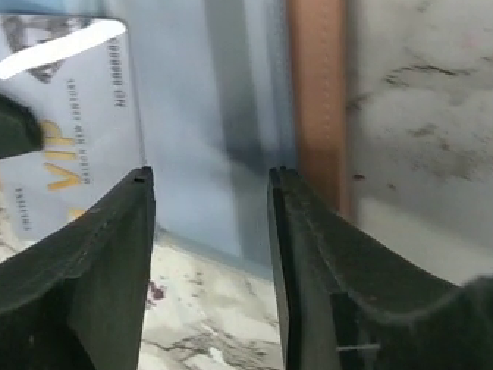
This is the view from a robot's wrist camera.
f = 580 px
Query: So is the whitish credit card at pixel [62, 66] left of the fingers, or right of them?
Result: Left.
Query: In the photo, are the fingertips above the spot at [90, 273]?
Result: Yes.
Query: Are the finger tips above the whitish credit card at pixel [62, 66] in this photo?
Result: No.
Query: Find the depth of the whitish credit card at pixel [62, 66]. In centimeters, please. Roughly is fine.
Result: 18 cm.
